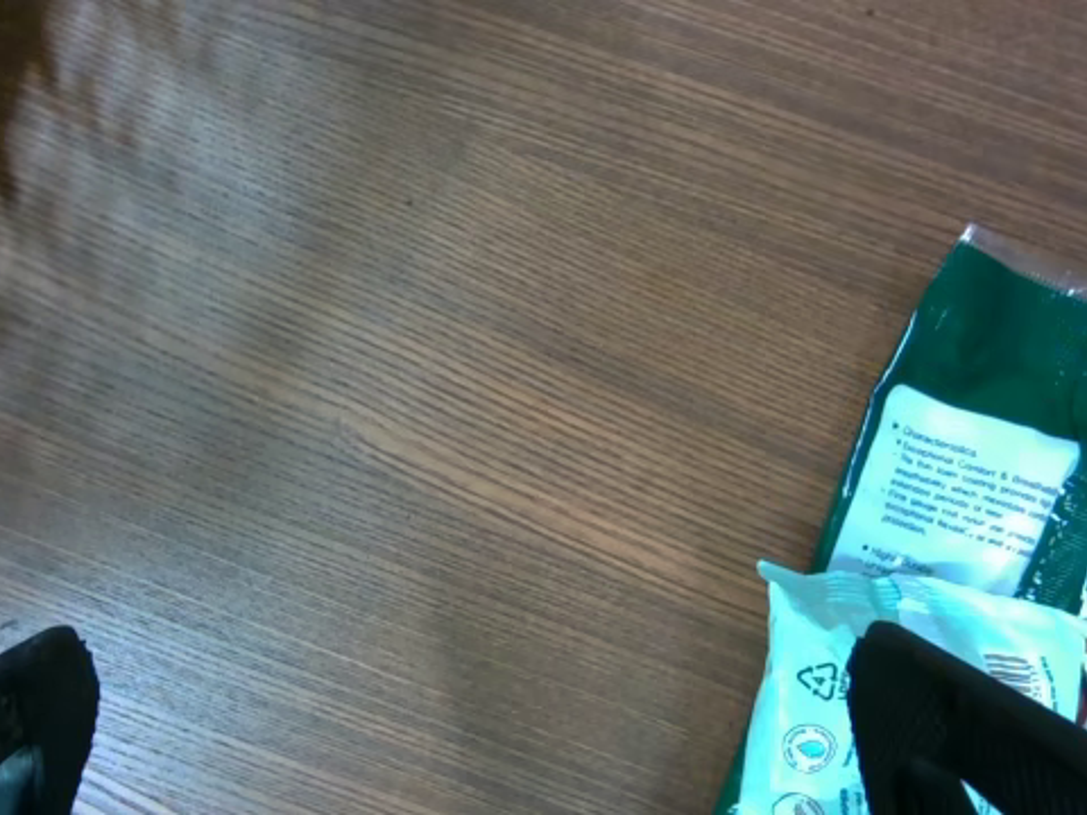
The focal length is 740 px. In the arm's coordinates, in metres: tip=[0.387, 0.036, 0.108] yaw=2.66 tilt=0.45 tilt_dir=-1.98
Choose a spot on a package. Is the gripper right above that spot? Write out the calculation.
Package: pixel (1015, 637)
Spot straight below the gripper: (489, 523)
Gap right in the picture ≈ 0.134 m
Gap up in the picture ≈ -0.023 m
Picture right, in the arm's axes = (cos(yaw), sin(yaw)) = (cos(2.66), sin(2.66)) = (-0.886, 0.463)
Picture up, in the arm's axes = (-sin(yaw), cos(yaw)) = (-0.463, -0.886)
Move = gap right × picture right + gap up × picture up = 0.134 × (-0.886, 0.463) + (-0.023) × (-0.463, -0.886) = (-0.108, 0.082) m
Goal = tip + move = (0.387, 0.036) + (-0.108, 0.082) = (0.279, 0.118) m
Length of the move = √((-0.108)² + 0.082²) = 0.136 m
Lined up (within 0.02 m)? 0.136 ≥ 0.02, so no
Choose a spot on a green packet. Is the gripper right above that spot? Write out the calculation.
Green packet: pixel (1015, 494)
Spot straight below the gripper: (489, 523)
Gap right in the picture ≈ 0.144 m
Gap up in the picture ≈ 0.012 m
Picture right, in the arm's axes = (cos(yaw), sin(yaw)) = (cos(2.66), sin(2.66)) = (-0.886, 0.463)
Picture up, in the arm's axes = (-sin(yaw), cos(yaw)) = (-0.463, -0.886)
Move = gap right × picture right + gap up × picture up = 0.144 × (-0.886, 0.463) + 0.012 × (-0.463, -0.886) = (-0.133, 0.056) m
Goal = tip + move = (0.387, 0.036) + (-0.133, 0.056) = (0.254, 0.092) m
Length of the move = √((-0.133)² + 0.056²) = 0.144 m
Lined up (within 0.02 m)? 0.144 ≥ 0.02, so no
